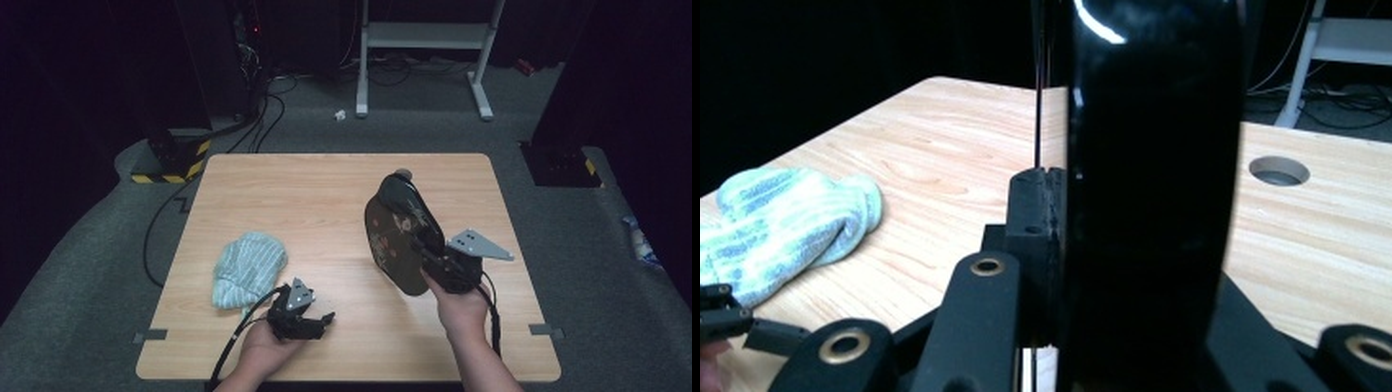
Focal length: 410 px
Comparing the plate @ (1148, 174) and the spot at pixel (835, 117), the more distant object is the spot at pixel (835, 117).
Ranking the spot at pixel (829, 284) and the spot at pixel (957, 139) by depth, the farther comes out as the spot at pixel (957, 139).
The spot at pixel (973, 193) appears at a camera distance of four hundred thirteen millimetres.
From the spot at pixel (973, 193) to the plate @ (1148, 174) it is three hundred seventy-five millimetres.
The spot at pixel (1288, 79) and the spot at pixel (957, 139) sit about one thousand seven hundred seventy-two millimetres from each other.
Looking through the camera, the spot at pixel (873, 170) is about four hundred seventy-two millimetres away.
